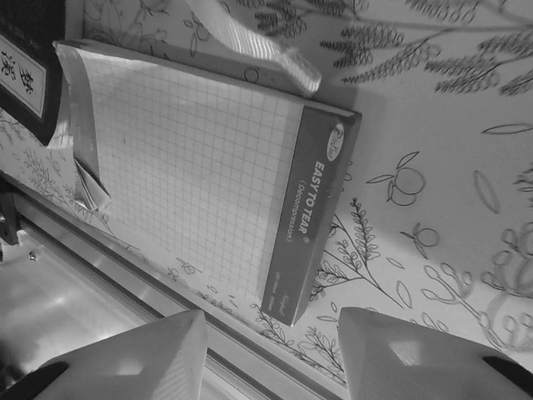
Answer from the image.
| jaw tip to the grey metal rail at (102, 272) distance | 8.3 in. |
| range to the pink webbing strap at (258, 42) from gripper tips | 3.4 in. |
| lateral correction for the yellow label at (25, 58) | Left. |
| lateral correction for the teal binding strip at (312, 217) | Right. |
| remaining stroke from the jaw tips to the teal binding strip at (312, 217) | 1.2 in. |
